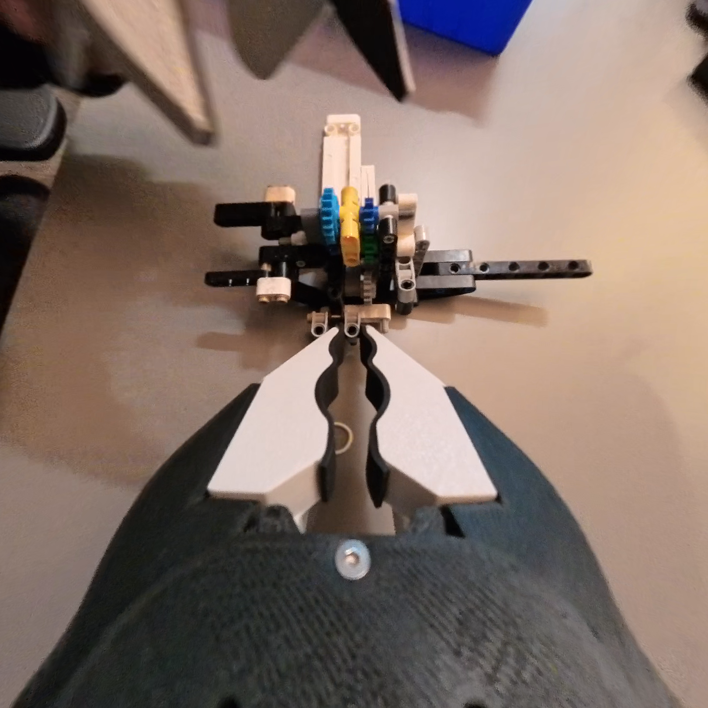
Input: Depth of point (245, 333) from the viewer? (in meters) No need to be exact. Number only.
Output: 0.16
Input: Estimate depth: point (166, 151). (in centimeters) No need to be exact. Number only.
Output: 19
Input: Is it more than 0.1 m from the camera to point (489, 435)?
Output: Nope
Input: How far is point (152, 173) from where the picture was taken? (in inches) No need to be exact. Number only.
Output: 7
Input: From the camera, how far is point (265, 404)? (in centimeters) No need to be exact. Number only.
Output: 9
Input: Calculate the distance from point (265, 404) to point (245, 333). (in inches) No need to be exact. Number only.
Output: 3
